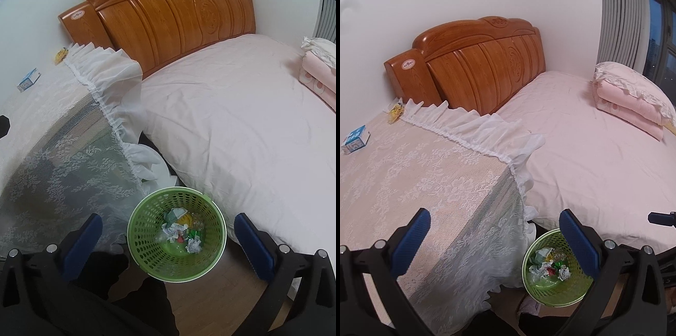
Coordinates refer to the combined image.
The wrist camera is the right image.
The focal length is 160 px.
Between the spot at (614,120) and the spot at (514,180), the greater distance from the camera belongs to the spot at (614,120).
When the spot at (410,216) and the spot at (575,80) are compared by distance to the camera, the closer is the spot at (410,216).
The scene depth at the spot at (495,142) is 0.294 m.
In this image, the depth of the spot at (386,231) is roughly 0.191 m.
From the viewpoint of this photo, the spot at (578,136) is 0.779 m away.
As the crow flies, the spot at (514,180) to the spot at (614,120) is 1.029 m.
